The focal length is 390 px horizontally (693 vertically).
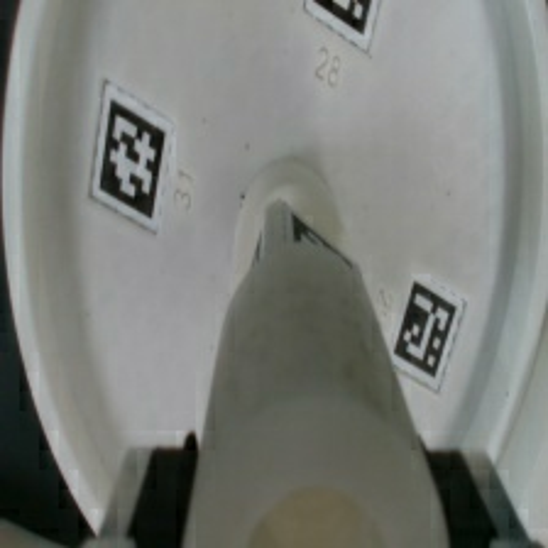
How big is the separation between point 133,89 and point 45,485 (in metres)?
0.11

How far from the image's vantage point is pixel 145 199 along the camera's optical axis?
147 mm

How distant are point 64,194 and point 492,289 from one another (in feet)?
0.56

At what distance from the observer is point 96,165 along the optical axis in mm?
142

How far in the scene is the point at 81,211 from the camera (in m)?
0.14

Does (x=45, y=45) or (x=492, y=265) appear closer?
(x=45, y=45)

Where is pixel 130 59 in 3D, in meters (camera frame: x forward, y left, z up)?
(0.137, 0.052, 0.042)

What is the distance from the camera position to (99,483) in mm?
158

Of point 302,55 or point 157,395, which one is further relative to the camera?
point 157,395

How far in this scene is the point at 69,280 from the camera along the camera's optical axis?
0.484 feet

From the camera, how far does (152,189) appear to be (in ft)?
0.48

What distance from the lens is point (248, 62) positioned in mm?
140

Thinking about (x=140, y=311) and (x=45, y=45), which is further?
(x=140, y=311)

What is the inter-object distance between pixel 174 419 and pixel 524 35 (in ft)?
0.51

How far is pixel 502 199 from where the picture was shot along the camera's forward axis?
0.15 metres

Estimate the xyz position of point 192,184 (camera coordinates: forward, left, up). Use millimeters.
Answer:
(147, 33, 18)

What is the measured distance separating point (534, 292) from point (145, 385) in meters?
0.16

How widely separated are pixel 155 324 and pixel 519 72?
5.81 inches

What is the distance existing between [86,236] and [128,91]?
0.116ft

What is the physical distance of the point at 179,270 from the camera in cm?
15.3

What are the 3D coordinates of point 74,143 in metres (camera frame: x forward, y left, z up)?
(0.139, 0.073, 0.026)
